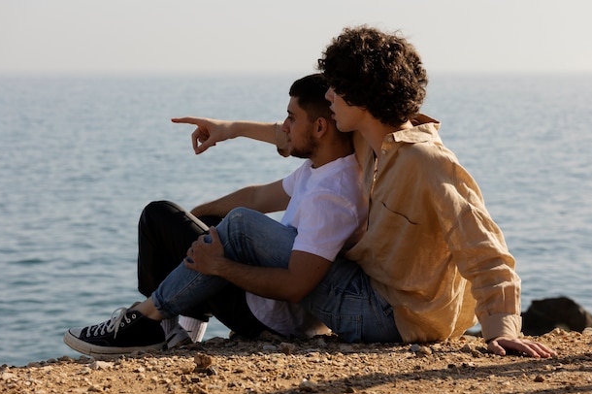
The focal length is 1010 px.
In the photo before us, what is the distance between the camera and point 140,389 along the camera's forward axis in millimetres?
4256

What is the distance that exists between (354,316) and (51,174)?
37892mm

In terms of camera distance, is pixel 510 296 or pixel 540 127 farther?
pixel 540 127

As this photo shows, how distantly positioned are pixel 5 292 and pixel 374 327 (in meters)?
17.4

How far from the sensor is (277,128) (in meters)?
5.67

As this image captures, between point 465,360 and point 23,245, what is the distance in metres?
23.2

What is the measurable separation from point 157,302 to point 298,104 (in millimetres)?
1187

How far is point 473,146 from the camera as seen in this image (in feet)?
181

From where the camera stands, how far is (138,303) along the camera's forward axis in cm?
519

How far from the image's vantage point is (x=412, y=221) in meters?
4.52

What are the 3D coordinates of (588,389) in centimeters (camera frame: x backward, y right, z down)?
(-403, 117, 77)

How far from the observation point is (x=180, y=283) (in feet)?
16.0

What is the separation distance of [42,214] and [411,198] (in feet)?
93.2

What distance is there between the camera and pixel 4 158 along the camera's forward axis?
156ft

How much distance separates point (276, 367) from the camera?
4463 mm

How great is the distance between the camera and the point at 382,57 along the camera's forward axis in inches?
182

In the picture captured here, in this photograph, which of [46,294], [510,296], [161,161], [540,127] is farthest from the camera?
[540,127]

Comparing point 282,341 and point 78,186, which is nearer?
point 282,341

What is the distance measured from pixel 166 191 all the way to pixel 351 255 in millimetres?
32104

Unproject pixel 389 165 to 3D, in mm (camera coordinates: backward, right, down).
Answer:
(-4566, 423, -142)

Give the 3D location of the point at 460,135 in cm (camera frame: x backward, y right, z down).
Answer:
(-6092, 991, -371)

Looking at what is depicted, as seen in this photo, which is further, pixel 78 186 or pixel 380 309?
pixel 78 186

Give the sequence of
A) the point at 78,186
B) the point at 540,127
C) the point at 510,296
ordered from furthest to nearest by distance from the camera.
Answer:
the point at 540,127
the point at 78,186
the point at 510,296
